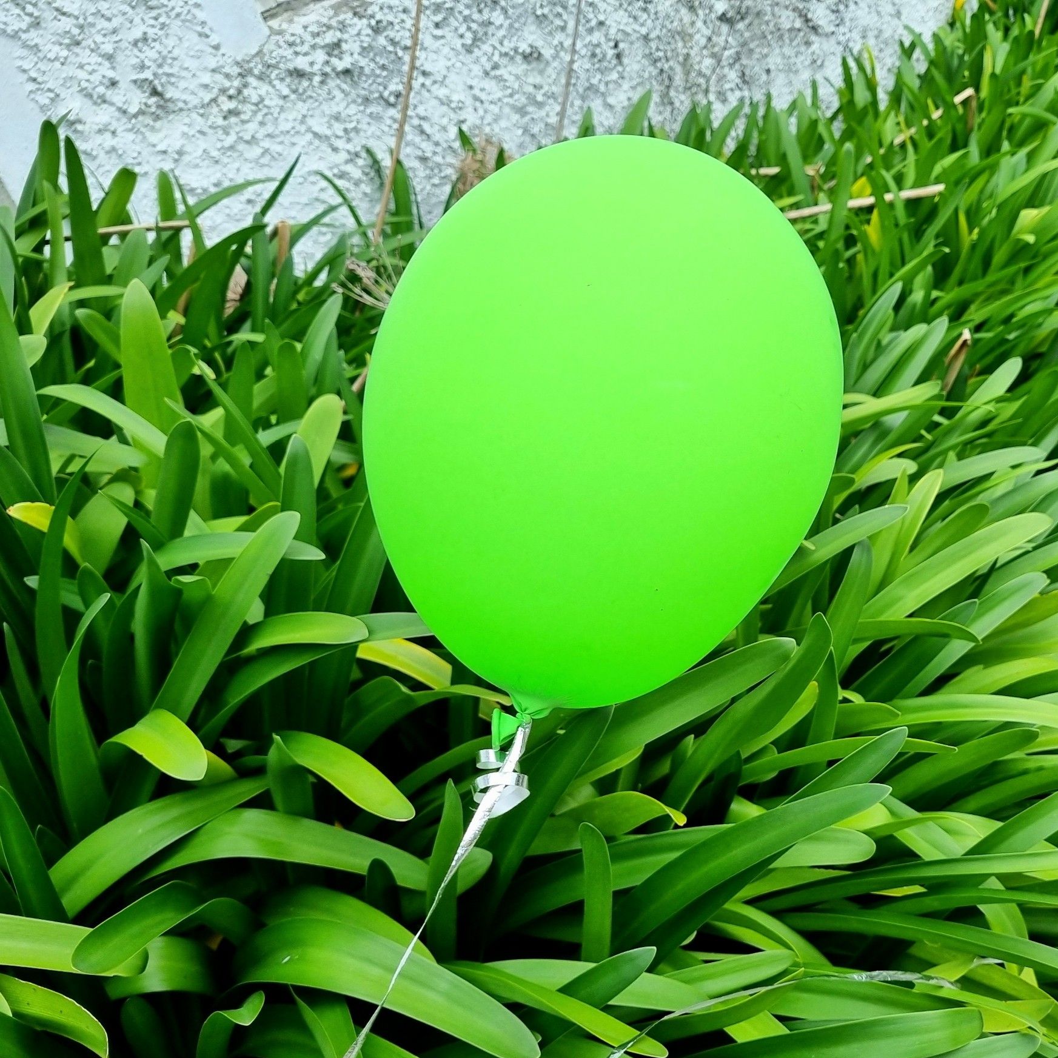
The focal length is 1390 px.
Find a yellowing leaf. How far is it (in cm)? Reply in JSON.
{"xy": [408, 661], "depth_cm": 93.6}
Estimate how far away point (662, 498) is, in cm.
63.1
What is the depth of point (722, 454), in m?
0.637
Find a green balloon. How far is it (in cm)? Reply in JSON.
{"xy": [601, 417], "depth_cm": 61.8}
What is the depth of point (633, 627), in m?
0.668
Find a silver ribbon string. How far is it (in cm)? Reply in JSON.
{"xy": [488, 806], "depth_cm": 69.3}
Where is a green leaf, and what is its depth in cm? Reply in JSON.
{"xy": [371, 977], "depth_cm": 72.6}
